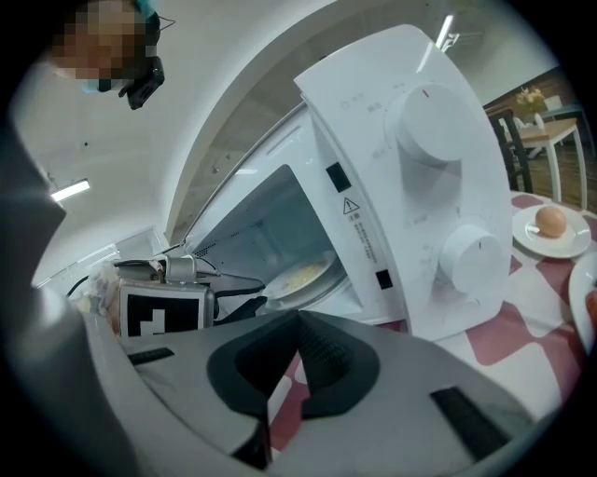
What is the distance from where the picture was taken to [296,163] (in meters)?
0.108

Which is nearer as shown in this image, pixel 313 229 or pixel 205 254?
pixel 205 254

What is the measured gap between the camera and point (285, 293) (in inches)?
9.33

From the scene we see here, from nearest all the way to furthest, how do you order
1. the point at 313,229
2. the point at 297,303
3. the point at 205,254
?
1. the point at 297,303
2. the point at 205,254
3. the point at 313,229

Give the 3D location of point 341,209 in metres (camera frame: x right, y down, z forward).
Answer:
(0.037, -0.026, 0.109)

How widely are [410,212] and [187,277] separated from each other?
18.8 centimetres

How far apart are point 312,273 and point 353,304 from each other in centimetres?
10.3

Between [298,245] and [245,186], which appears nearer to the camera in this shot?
[245,186]

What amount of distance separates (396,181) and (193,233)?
28.6 cm

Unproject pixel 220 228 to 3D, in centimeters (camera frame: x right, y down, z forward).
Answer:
(-12.8, -2.2, 22.2)

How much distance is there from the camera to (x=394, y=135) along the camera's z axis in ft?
0.171

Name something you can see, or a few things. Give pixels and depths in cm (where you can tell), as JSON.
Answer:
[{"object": "egg", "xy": [550, 223]}, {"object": "plate", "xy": [304, 278], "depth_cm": 25.1}]

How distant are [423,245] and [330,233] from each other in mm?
71

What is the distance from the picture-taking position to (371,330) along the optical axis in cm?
6.6

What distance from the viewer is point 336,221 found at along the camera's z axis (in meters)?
0.115

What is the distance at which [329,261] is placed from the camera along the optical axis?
253 millimetres

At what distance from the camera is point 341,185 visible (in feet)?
0.333

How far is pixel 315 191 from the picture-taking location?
11.2cm
